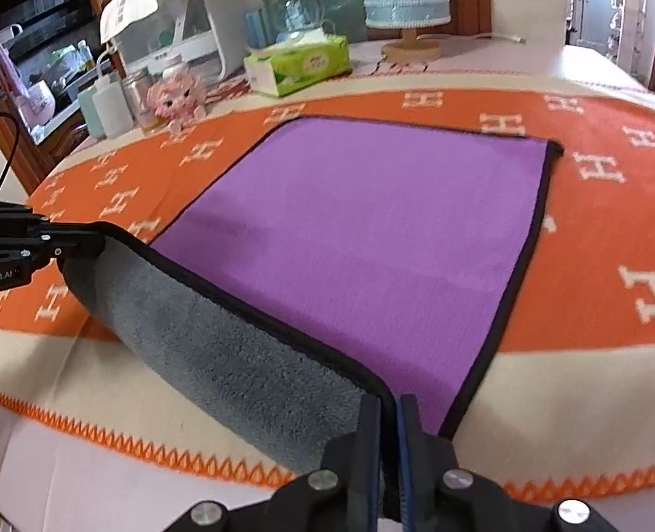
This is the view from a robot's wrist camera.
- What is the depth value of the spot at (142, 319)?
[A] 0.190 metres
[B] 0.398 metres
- [A]
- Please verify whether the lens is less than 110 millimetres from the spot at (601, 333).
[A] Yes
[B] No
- [B]
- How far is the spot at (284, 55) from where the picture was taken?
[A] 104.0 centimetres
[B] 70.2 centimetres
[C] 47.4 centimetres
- [C]
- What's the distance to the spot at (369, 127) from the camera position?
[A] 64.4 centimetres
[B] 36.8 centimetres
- [B]
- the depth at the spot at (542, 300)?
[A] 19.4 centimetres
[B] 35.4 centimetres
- [A]
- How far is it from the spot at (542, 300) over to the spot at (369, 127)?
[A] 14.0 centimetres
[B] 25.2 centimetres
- [B]
